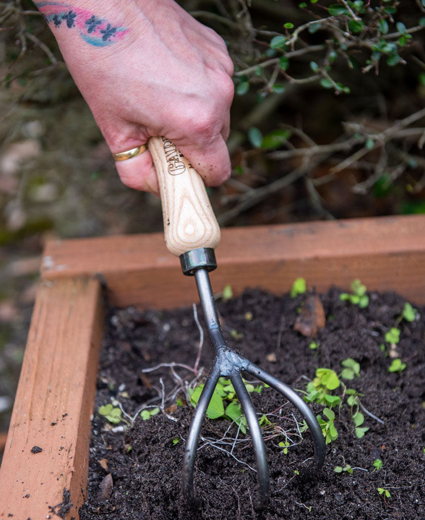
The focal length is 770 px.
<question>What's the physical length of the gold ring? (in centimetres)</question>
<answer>About 2.0 cm, I think.</answer>
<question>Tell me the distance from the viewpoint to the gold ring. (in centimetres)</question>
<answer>Estimated at 46.3 cm.</answer>
